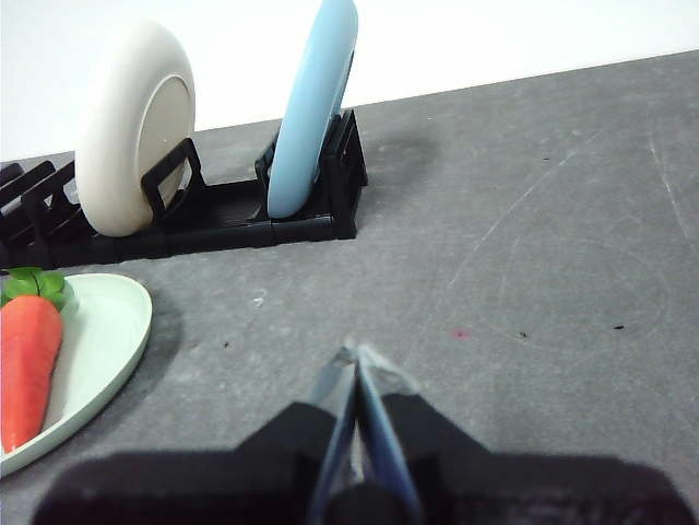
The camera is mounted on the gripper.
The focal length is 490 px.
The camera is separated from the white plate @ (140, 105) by thirty-nine centimetres.
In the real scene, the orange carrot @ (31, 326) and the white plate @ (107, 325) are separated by five centimetres, point to point.
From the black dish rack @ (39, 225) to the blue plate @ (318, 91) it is thirty-one centimetres.
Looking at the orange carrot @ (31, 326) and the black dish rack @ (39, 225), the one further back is the black dish rack.
